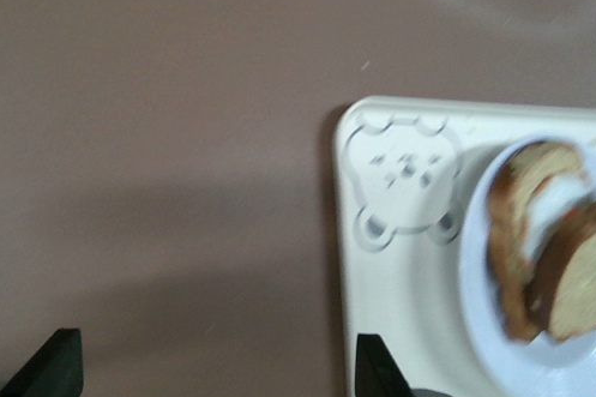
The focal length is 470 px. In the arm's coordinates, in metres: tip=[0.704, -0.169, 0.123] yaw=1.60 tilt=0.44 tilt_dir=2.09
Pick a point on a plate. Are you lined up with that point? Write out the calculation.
Plate: at (548, 374)
Spot straight below the gripper: (154, 309)
Offset right in the picture ≈ 0.331 m
Offset up in the picture ≈ -0.079 m
Picture right, in the arm's axes = (cos(yaw), sin(yaw)) = (cos(1.60), sin(1.60)) = (-0.029, 1.000)
Picture up, in the arm's axes = (-sin(yaw), cos(yaw)) = (-1.000, -0.029)
Move = offset right × picture right + offset up × picture up = 0.331 × (-0.029, 1.000) + (-0.079) × (-1.000, -0.029) = (0.069, 0.333) m
Goal = tip + move = (0.704, -0.169) + (0.069, 0.333) = (0.773, 0.164) m
Distance to move = √(0.069² + 0.333²) = 0.340 m
Lined up (within 0.02 m)? 0.340 ≥ 0.02, so no
